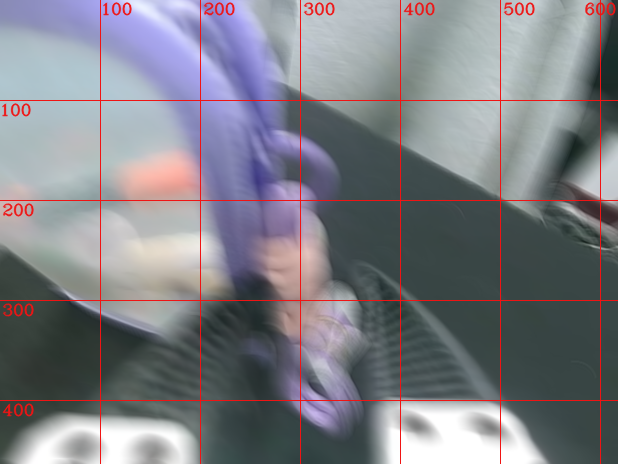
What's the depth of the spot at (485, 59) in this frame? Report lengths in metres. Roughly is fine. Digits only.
0.47

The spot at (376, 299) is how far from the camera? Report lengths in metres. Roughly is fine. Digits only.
0.12

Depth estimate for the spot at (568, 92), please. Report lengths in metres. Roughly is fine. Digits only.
0.49

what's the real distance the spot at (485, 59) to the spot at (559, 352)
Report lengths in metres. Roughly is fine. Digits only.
0.32

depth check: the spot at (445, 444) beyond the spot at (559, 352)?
no

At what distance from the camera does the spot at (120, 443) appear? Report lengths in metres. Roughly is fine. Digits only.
0.07

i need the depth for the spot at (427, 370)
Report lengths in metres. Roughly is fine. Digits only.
0.09

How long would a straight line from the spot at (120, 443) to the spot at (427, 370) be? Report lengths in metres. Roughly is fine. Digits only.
0.06

